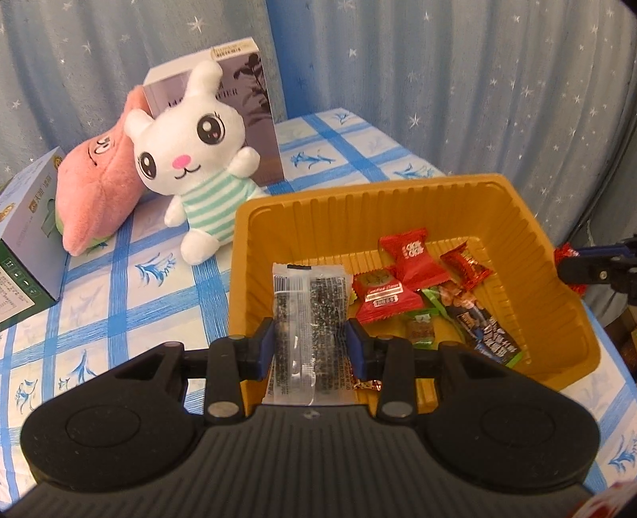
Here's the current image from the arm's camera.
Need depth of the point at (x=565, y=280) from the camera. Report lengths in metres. 0.147 metres
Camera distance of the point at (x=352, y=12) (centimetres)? 40.8 centimetres
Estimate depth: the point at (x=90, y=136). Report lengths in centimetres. 46.0 centimetres
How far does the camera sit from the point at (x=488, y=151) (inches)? 27.0 inches
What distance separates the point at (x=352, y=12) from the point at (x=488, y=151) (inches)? 20.7 inches
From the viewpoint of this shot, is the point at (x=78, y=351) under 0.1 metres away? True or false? false
